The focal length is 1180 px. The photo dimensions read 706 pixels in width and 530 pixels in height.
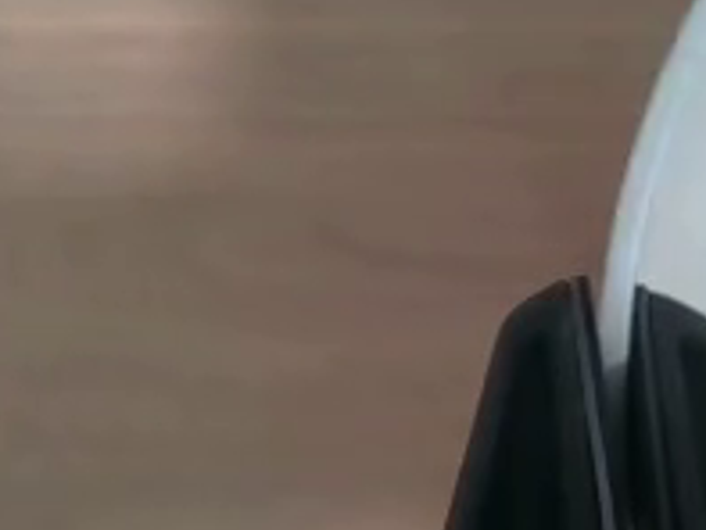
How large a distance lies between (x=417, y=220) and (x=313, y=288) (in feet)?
0.066

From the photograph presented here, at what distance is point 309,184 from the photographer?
0.637 ft

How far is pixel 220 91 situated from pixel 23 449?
0.064 meters

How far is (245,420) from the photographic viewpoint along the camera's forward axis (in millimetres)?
185

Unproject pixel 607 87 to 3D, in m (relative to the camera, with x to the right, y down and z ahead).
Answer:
(0.043, -0.030, 0.199)

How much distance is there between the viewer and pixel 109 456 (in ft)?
0.604

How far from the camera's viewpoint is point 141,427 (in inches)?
7.29

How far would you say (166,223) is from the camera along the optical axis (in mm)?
192

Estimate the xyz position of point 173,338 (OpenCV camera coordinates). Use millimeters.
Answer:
(-27, 12, 188)

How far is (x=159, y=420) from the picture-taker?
0.185 meters

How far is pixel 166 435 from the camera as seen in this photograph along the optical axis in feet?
0.607

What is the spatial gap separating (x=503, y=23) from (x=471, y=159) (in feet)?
0.080

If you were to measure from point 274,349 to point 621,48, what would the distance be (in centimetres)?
7.8

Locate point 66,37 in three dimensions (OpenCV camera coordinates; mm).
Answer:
(-44, -35, 199)

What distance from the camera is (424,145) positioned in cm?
19.6

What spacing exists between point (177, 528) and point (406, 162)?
0.069m

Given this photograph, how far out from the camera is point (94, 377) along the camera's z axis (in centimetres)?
18.7
